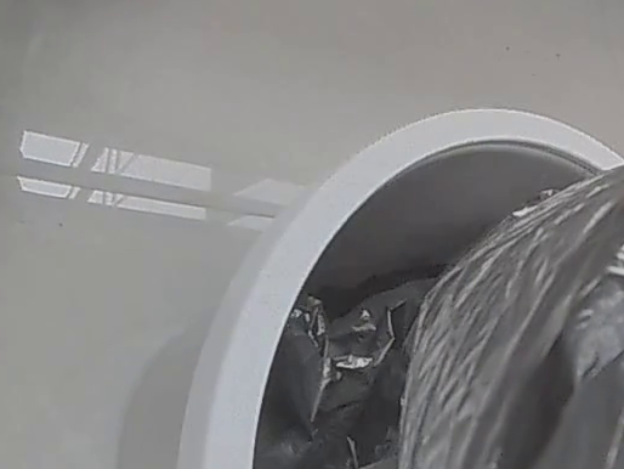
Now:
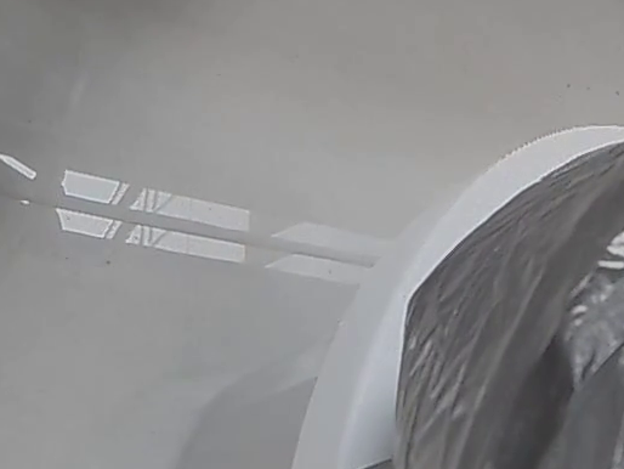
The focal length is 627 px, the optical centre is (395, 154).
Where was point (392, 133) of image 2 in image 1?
[332, 96]
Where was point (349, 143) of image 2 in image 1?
[290, 107]
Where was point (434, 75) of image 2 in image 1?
[374, 40]
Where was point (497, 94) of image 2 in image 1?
[436, 56]
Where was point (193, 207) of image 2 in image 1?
[141, 170]
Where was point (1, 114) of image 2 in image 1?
out of view
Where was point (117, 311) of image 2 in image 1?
[71, 269]
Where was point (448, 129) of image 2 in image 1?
[387, 91]
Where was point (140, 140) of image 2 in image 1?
[90, 108]
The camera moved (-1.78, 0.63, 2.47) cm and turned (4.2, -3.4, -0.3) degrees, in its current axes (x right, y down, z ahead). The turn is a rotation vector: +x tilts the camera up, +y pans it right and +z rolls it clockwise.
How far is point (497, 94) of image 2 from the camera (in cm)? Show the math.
In image 1: (436, 56)
Lens distortion: small
Without the rotation = (436, 56) rotated by (-4.2, 3.4, 0.3) degrees = (473, 103)
Parallax in x = 473 − 497 = -24 px
Pixels from centre = 473 − 395 = 78 px
Depth = (focal length × move right − pixels from centre × move ahead) / parallax = (627 × (-1.78) − 78 × 2.47) / (-24) = (-1116.06 − 192.66) / (-24) = -1308.72 / (-24) = 54.5 cm
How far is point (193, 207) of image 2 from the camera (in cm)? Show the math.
In image 1: (141, 170)
Lens distortion: too large to triangulate
Estimated depth ≈ 35.6 cm
